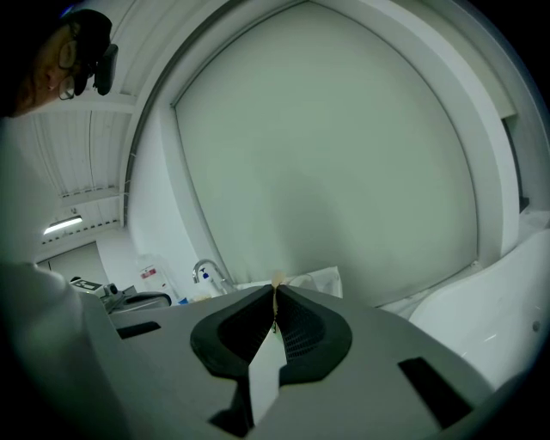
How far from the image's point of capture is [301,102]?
45.6cm

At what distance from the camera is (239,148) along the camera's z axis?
2.062 feet

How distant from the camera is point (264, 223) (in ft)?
2.144

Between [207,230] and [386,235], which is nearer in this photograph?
[386,235]

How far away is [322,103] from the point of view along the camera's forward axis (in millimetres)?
423

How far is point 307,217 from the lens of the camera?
558 millimetres

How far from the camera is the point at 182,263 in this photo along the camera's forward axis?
2.787 feet

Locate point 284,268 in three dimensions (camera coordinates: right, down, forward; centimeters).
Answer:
(5.0, 26.4, 65.6)

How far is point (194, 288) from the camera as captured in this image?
0.868 metres

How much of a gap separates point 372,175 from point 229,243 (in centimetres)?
82.6

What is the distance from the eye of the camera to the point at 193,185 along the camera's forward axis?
2.737ft

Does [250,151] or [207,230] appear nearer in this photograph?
[250,151]

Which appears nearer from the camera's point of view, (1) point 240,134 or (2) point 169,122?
(1) point 240,134

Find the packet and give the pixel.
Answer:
[277,281]

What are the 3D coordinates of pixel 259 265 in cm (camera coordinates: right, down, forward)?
(-8.8, 27.4, 71.9)

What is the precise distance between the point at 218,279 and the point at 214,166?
0.659 meters

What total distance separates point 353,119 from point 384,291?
77.7cm

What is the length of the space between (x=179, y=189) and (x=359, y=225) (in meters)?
1.056
